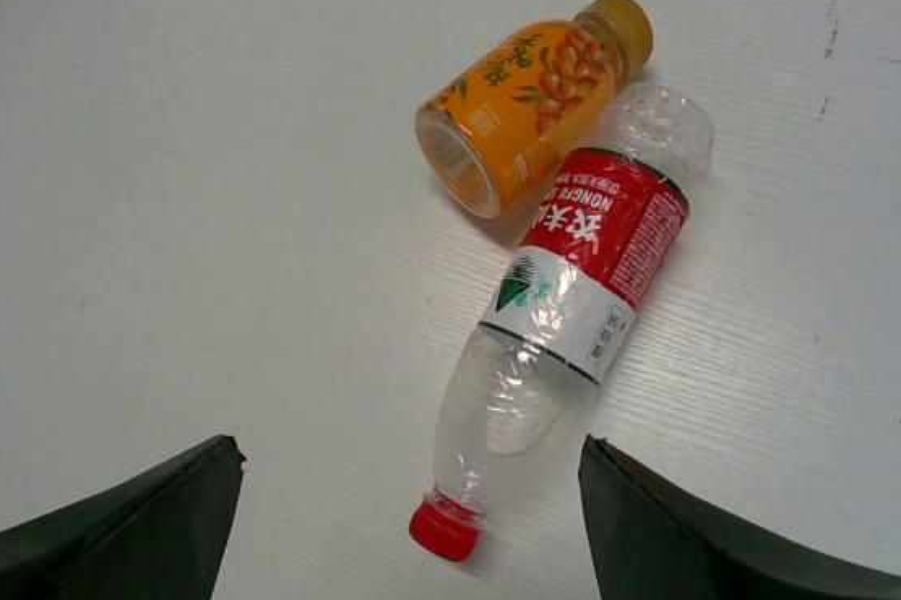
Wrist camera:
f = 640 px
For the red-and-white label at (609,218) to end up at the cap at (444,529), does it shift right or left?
left
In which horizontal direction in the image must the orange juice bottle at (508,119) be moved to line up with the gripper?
left
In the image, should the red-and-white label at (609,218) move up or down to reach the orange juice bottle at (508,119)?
up
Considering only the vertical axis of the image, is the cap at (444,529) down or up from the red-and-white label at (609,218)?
down
